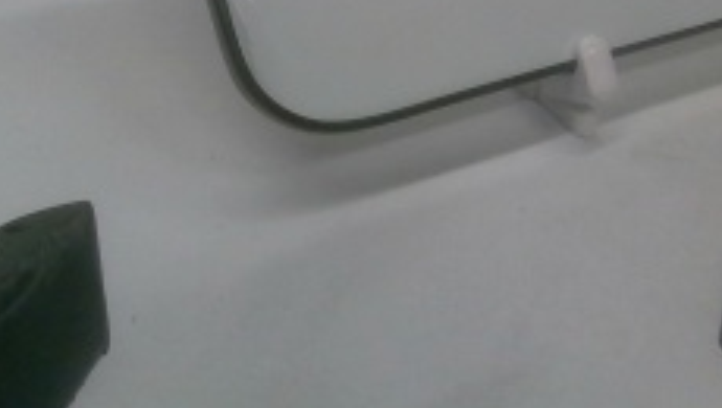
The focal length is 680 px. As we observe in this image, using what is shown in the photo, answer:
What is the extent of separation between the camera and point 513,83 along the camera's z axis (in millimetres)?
221

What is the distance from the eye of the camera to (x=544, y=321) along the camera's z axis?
0.195 meters

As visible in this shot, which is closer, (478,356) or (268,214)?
(478,356)

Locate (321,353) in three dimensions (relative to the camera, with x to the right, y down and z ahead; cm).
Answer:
(-1.1, 4.0, 18.3)

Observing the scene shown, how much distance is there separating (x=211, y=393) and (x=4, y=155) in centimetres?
11.7

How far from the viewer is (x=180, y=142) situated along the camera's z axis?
9.28 inches

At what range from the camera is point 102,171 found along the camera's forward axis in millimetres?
224

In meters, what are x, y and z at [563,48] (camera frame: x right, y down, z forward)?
(0.068, -0.053, 0.230)

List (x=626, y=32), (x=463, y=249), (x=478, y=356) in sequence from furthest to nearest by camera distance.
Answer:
1. (x=626, y=32)
2. (x=463, y=249)
3. (x=478, y=356)

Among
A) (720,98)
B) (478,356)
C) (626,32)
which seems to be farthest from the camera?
(720,98)

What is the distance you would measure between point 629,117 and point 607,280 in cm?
8.1

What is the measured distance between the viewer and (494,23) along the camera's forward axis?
216 millimetres

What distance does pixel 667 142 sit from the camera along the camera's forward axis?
0.821ft

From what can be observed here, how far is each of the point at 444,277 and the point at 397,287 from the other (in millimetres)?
15

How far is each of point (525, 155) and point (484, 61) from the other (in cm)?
4.3

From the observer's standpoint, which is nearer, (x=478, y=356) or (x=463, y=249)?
(x=478, y=356)

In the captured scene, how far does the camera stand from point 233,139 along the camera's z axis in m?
0.238

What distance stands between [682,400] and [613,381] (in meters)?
0.018

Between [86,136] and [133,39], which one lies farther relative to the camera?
[133,39]

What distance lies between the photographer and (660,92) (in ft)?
0.890

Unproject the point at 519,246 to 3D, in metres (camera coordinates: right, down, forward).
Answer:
(0.049, 0.013, 0.213)

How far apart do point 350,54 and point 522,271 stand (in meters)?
0.082

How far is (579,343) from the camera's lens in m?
0.190
